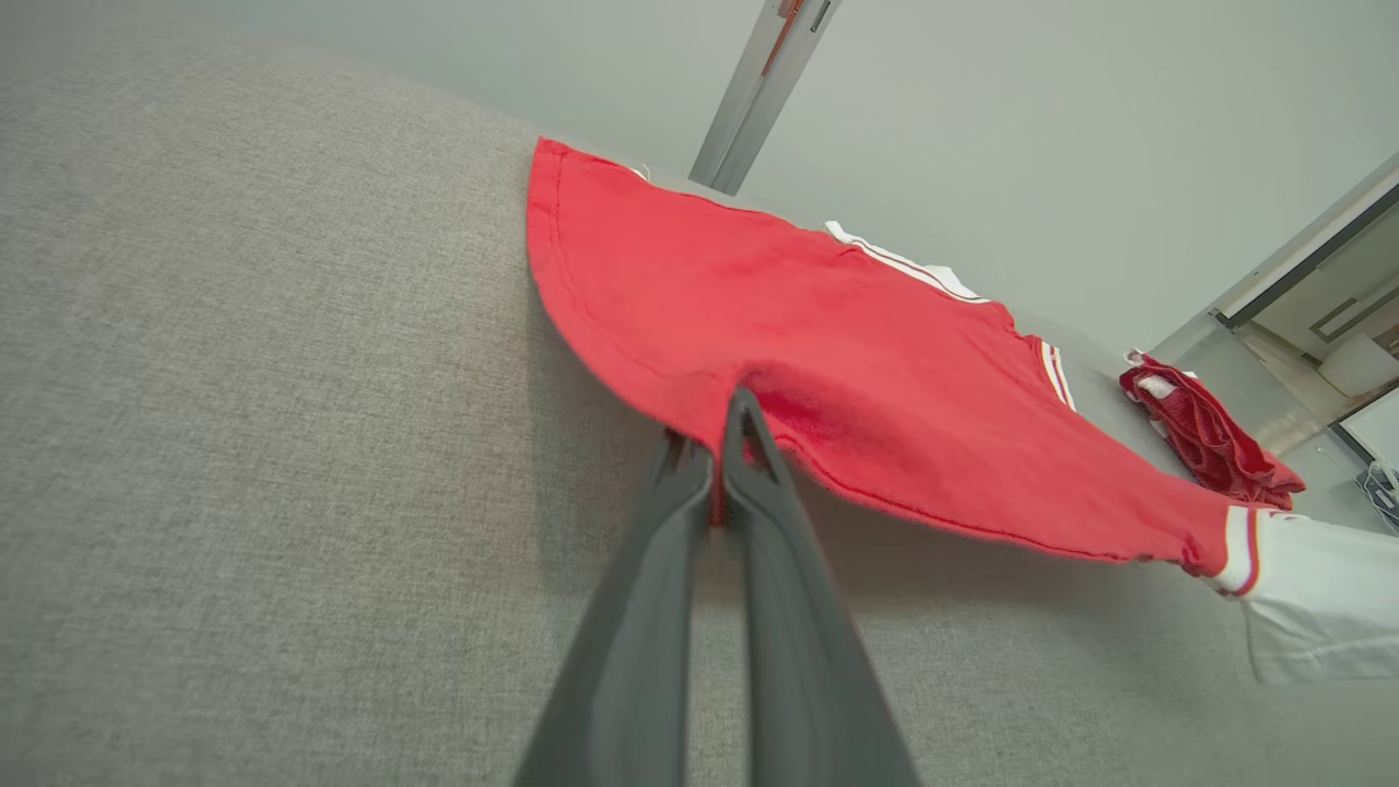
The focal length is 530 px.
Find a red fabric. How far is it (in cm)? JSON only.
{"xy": [1236, 468], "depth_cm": 42.1}
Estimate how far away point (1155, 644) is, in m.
0.285
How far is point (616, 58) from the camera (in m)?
0.628
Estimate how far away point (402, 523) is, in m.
0.165
